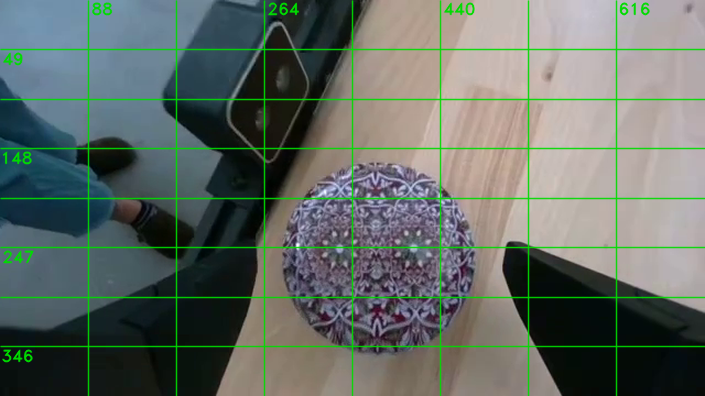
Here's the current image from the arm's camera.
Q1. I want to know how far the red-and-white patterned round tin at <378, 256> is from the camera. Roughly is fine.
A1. 0.11 metres

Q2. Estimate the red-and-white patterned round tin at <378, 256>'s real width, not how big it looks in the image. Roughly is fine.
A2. 0.06 metres

